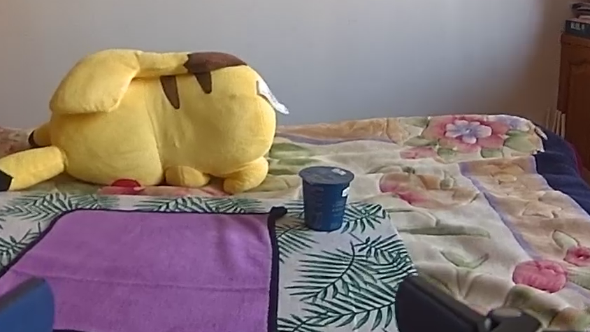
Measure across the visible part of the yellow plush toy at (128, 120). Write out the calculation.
True size ≈ 21.9 cm
Edge pixels: (128, 179), (129, 50)
Apparent size = √((129 - 128)² + (179 - 50)²) = 129 px
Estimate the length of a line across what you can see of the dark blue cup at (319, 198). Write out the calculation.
True size ≈ 5.4 cm
Edge pixels: (303, 198), (347, 198)
Apparent size = 347 - 303 = 44 px
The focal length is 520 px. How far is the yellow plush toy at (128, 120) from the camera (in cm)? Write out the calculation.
Distance = focal length · true size / apparent size = 520 · 21.9 / 129 = 88.3 cm
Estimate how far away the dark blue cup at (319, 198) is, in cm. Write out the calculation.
Distance = focal length · true size / apparent size = 520 · 5.4 / 44 = 63.8 cm
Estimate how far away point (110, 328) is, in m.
0.432
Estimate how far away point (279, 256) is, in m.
0.568
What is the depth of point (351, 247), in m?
0.588
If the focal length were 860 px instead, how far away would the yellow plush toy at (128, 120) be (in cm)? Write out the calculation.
Distance = focal length · true size / apparent size = 860 · 21.9 / 129 = 146.0 cm
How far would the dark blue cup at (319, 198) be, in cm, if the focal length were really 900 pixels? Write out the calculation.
Distance = focal length · true size / apparent size = 900 · 5.4 / 44 = 110.5 cm
